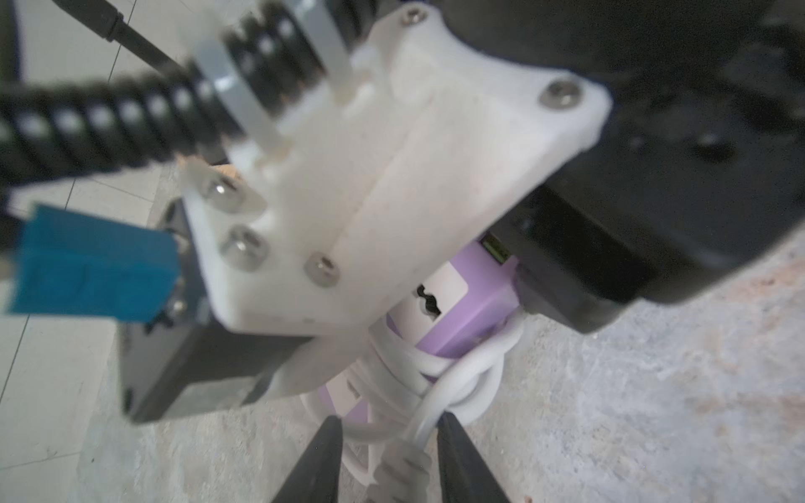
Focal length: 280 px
How far is the power strip @ 475,305 beyond where the jaws currently end, along the gripper axis?
=> 0.018 m.
Tell me whether the power strip @ 475,305 is left or right of the end effector.
=> Right.
